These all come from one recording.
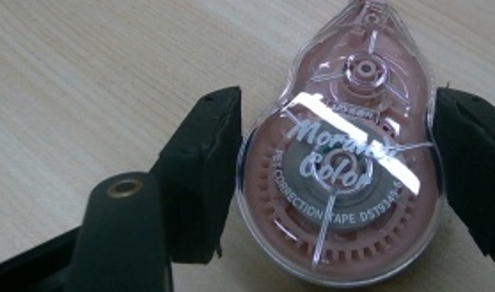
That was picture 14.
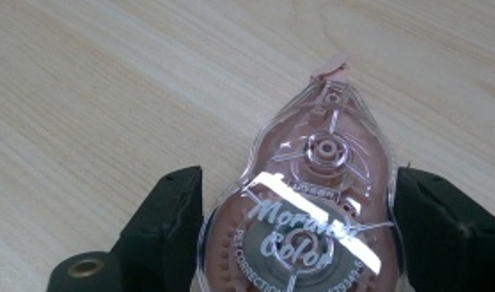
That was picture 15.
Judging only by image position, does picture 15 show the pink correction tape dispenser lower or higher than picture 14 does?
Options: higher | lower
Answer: lower
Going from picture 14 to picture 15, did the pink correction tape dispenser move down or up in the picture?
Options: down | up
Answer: down
